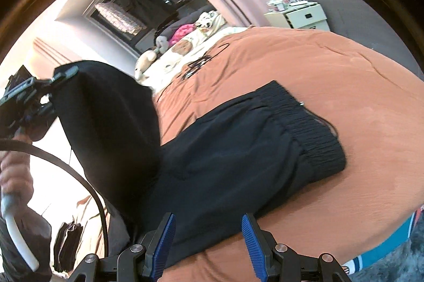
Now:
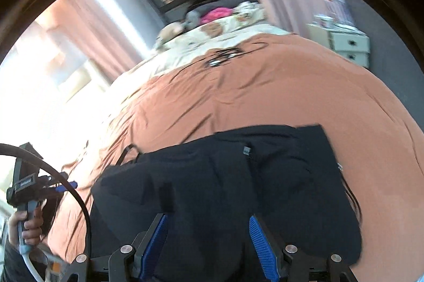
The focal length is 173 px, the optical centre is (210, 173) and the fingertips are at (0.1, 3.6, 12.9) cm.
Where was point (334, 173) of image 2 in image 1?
[299, 110]
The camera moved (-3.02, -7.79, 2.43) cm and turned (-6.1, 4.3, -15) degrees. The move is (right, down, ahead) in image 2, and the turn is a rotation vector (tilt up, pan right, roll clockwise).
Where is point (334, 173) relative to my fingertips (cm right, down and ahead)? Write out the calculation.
In image 1: (299, 110)
Lens distortion: too large to triangulate
Estimated depth ~ 18.7 cm
Right of the camera ~ 16.6 cm
Down from the camera ~ -0.1 cm
From the fingertips = (right, down, depth) - fingertips = (16.6, -0.1, 18.7) - (0.1, 3.6, 12.9) = (16.5, -3.7, 5.8) cm
Between the fingers? no
